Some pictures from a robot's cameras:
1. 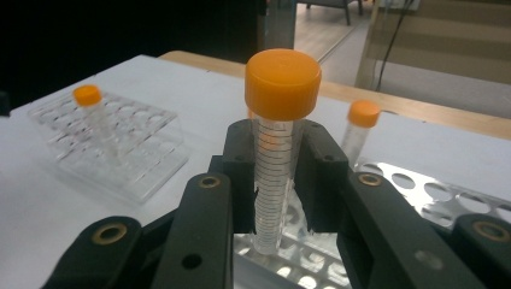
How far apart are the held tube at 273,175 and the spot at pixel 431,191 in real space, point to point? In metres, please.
About 0.174 m.
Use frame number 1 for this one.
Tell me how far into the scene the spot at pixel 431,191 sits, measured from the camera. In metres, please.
About 0.197 m.
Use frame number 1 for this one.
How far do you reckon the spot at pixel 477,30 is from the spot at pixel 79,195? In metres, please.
About 1.571 m.
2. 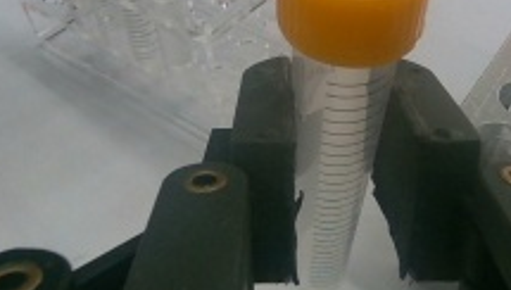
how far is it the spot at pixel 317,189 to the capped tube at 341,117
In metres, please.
About 0.021 m.
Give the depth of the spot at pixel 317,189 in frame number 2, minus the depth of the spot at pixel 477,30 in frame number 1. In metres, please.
-1.068 m.
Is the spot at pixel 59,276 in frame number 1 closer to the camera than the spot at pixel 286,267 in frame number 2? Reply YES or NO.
YES.
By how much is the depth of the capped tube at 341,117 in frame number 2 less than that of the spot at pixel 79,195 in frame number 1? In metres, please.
0.221 m.
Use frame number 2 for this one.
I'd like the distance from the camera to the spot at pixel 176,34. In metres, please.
About 0.233 m.
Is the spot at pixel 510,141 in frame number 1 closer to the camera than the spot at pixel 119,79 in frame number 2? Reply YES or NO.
NO.
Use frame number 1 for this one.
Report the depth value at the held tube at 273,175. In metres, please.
About 0.082 m.
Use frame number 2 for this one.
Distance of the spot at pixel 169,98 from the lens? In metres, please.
About 0.284 m.
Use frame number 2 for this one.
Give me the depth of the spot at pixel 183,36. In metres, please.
About 0.234 m.
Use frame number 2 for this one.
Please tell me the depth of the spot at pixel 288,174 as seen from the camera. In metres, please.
About 0.077 m.
